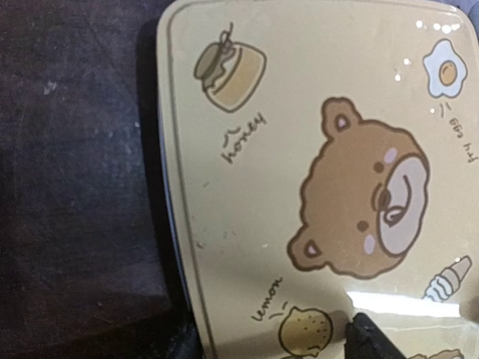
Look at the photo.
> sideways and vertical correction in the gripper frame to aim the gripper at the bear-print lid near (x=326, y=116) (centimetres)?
Right by 1.5 centimetres / up by 6.5 centimetres.
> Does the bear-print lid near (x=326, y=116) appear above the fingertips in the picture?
Yes.
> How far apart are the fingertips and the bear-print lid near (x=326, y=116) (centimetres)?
7.0 centimetres.
